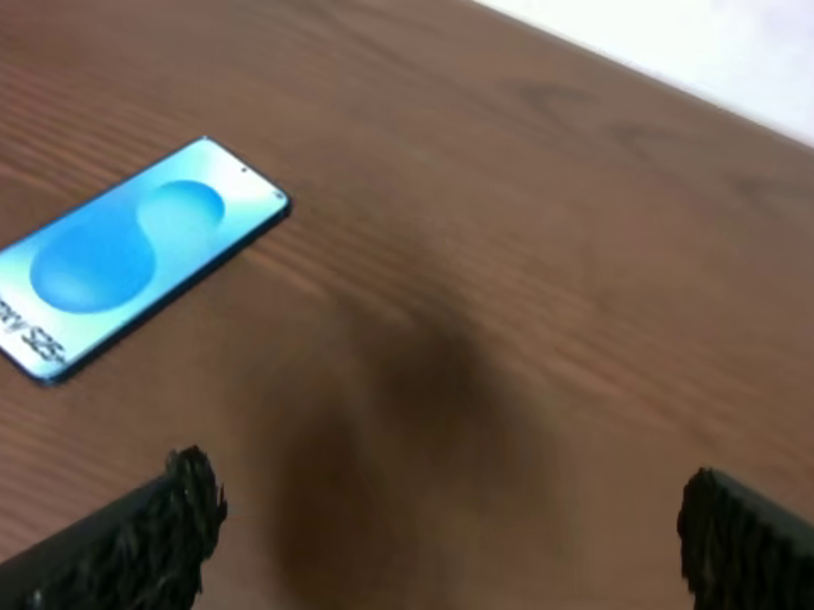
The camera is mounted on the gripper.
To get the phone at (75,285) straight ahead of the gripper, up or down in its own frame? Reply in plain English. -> To aim directly at the phone at (75,285), the end effector must shift, in its own frame, down.
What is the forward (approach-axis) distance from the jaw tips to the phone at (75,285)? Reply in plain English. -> The fingertips would draw even with the phone at (75,285) after a forward move of 17.6 centimetres.
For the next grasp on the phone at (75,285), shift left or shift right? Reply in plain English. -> With the gripper as reference, the phone at (75,285) sits to the left.
